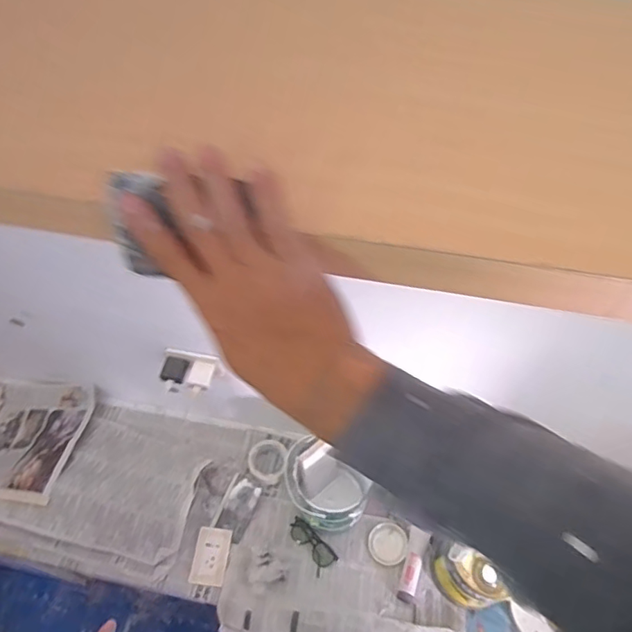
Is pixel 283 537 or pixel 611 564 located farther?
pixel 283 537

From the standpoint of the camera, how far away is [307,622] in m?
1.16

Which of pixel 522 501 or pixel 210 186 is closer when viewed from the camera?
pixel 522 501

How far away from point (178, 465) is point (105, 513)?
19.5 cm

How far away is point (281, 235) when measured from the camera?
0.31 meters

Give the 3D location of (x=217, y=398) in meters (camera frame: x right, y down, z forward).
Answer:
(-0.263, 0.219, 1.376)

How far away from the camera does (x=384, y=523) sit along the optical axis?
1265mm

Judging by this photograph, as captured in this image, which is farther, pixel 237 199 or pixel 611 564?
pixel 237 199

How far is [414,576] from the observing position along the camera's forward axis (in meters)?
1.18

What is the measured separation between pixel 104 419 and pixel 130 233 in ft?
4.02

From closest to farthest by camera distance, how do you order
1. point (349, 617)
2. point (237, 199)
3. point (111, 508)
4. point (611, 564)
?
point (611, 564) < point (237, 199) < point (349, 617) < point (111, 508)

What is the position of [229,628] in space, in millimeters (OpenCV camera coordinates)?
(-195, 700, 1158)

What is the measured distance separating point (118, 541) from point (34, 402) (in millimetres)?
511

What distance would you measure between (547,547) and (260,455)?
112.8cm

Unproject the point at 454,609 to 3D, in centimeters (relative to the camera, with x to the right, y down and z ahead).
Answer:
(31.0, 65.5, 115.2)

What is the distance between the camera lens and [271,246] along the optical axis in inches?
12.07

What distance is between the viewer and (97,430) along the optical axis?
1.37 meters

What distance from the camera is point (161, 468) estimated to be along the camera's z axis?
1299mm

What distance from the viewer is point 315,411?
30.3 cm

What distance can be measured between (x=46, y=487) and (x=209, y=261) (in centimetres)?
121.3

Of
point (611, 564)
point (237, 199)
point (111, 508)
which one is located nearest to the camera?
point (611, 564)

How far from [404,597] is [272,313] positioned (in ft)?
3.59

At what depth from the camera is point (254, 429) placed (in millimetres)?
1395
